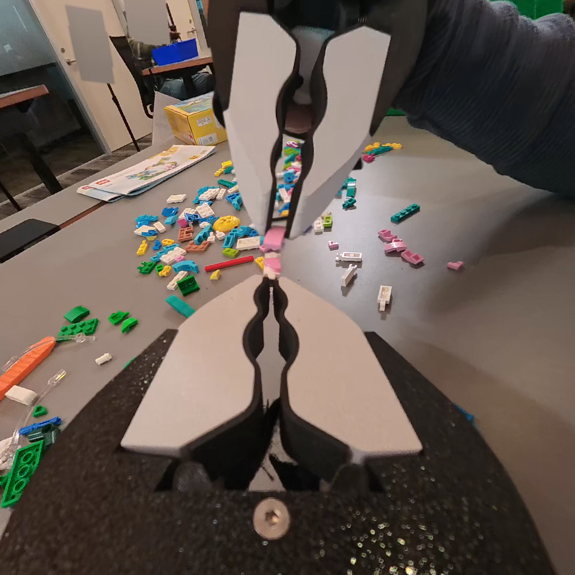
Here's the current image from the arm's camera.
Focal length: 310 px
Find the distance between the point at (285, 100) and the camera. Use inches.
5.8
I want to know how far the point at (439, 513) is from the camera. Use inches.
2.1
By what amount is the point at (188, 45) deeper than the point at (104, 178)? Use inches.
69.1
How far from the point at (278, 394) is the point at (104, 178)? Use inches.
21.4
